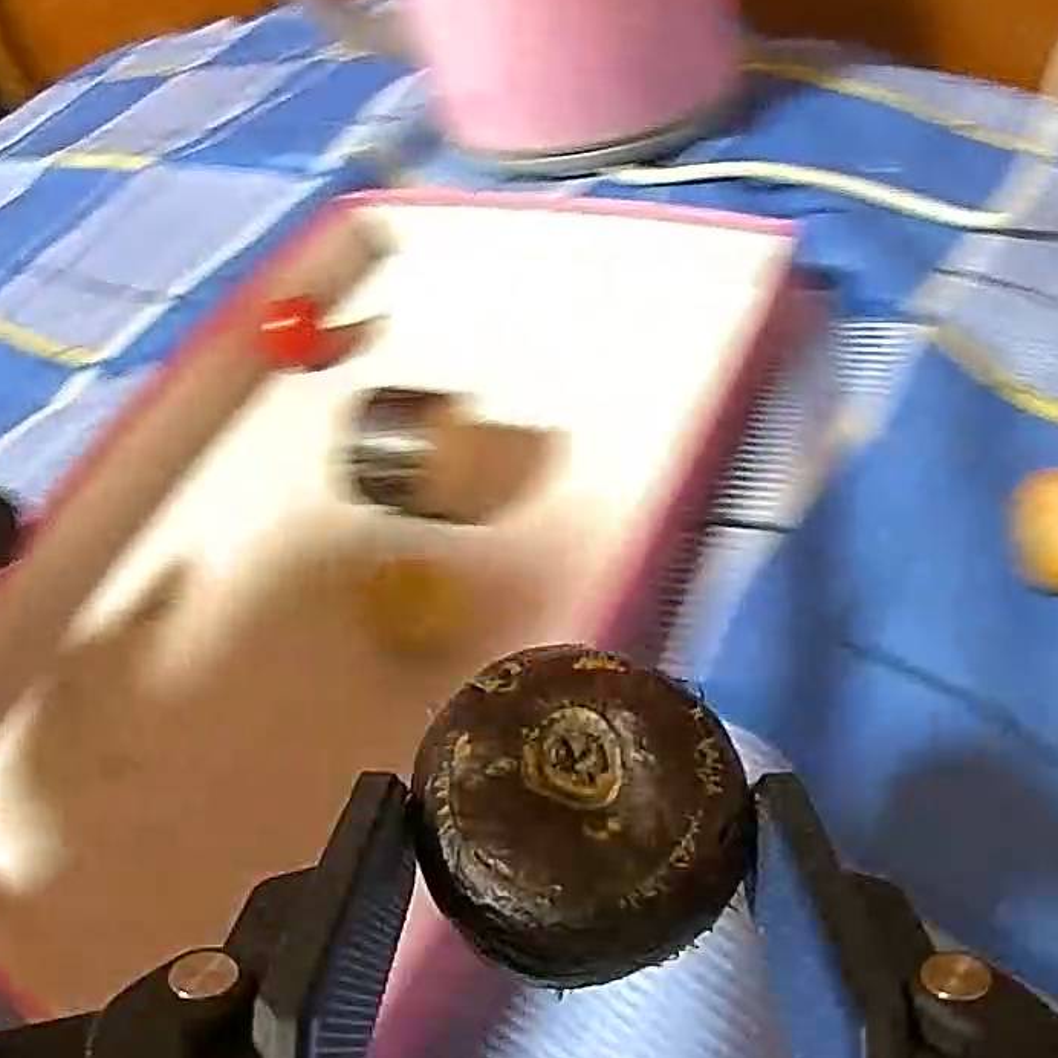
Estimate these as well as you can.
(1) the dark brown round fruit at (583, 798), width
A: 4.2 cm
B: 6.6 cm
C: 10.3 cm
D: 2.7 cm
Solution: A
